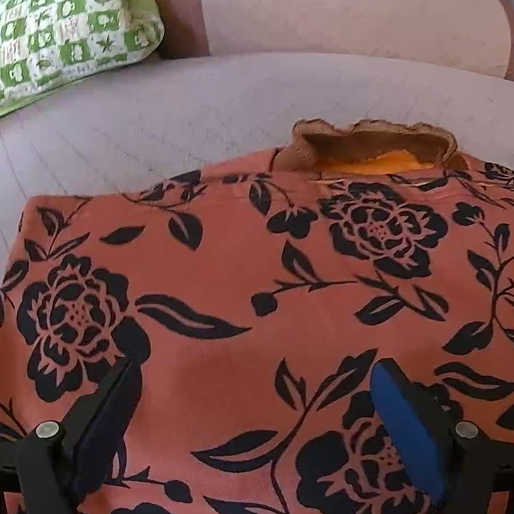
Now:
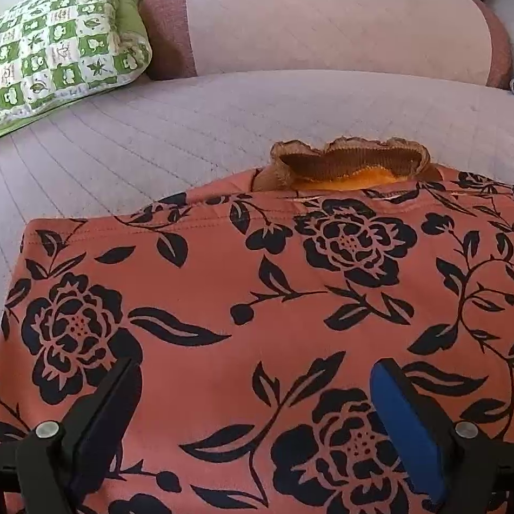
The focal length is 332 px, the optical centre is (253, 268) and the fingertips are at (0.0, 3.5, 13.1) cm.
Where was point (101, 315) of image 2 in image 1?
[104, 302]
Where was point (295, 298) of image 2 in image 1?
[323, 287]
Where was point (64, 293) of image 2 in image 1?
[64, 277]
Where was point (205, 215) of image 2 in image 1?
[221, 195]
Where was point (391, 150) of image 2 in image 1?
[417, 135]
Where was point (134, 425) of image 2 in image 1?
[140, 428]
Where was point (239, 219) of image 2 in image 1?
[259, 199]
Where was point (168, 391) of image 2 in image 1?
[179, 389]
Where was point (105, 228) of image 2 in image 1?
[111, 206]
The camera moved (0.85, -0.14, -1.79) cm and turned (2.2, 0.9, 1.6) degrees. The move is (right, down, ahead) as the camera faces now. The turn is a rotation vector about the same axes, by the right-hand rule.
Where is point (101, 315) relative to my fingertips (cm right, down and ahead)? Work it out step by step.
Same point in image 1: (104, 302)
Lens distortion: too large to triangulate
Estimated depth ~ 16.4 cm
Right of the camera ~ -8.2 cm
Down from the camera ~ 2.5 cm
From the fingertips = (right, down, depth) - fingertips = (-8.2, 2.5, 16.4) - (0.0, 3.5, 13.1) = (-8.2, -1.0, 3.3) cm
Between the fingers? no
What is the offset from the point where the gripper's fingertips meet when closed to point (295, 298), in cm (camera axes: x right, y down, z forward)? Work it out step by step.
Same point in image 1: (323, 287)
Lens distortion: small
With the camera's turn undone = (323, 287) rotated by (-2.2, -0.9, -1.6) degrees = (318, 298)
Disparity in x = 318 - 295 = 23 px
Pixels from centre = 318 - 253 = 65 px
Depth = (focal length * move right - pixels from centre * move ahead) / disparity = (332 * 0.85 - 65 * (-1.79)) / 23 = (282.2 - (-116.35)) / 23 = 398.55 / 23 = 17.3 cm
Right of the camera = (x - centre x) * depth / focal length = (295 - 253) * 17.3 / 332 = 2.2 cm
Down from the camera = (y - centre y) * depth / focal length = (298 - 268) * 17.3 / 332 = 1.6 cm
From the fingertips = (right, down, depth) - fingertips = (2.2, 1.6, 17.3) - (0.0, 3.5, 13.1) = (2.2, -1.9, 4.2) cm
Between the fingers? no
